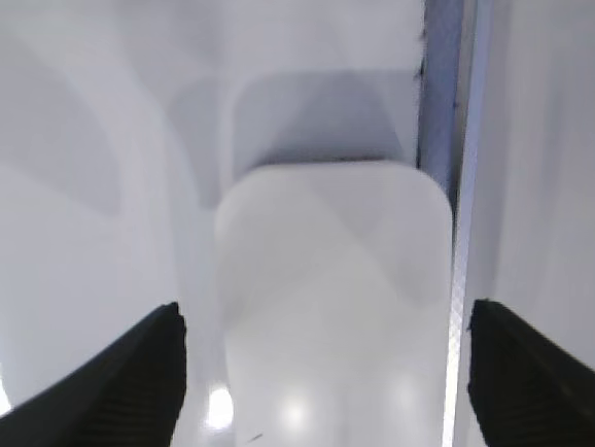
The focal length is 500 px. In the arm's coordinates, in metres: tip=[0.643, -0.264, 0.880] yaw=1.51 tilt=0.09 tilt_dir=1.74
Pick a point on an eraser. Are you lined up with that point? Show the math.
Eraser: at (335, 330)
Going straight down, the gripper lands at: (322, 307)
Offset right in the picture ≈ 0.003 m
Offset up in the picture ≈ -0.007 m
Picture right, in the arm's axes = (cos(yaw), sin(yaw)) = (cos(1.51), sin(1.51)) = (0.061, 0.998)
Picture up, in the arm's axes = (-sin(yaw), cos(yaw)) = (-0.998, 0.061)
Move = offset right * picture right + offset up * picture up = 0.003 * (0.061, 0.998) + (-0.007) * (-0.998, 0.061) = (0.007, 0.003) m
Target = tip + move = (0.643, -0.264) + (0.007, 0.003) = (0.650, -0.261) m
Distance to move = sqrt(0.007^2 + 0.003^2) = 0.008 m
Lined up (within 0.02 m)? 0.008 < 0.02, so yes
